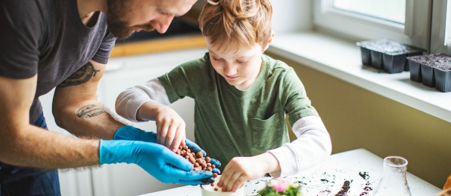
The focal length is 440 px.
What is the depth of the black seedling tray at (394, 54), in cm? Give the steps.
Edges: (356, 43), (424, 51)
Actual size ≈ 24.5 cm
Size in the image = √((424 − 356)² + (51 − 43)²) = 68 px
Distance = focal length × actual size ÷ size in the image = 440 × 24.5 ÷ 68 = 158.5 cm
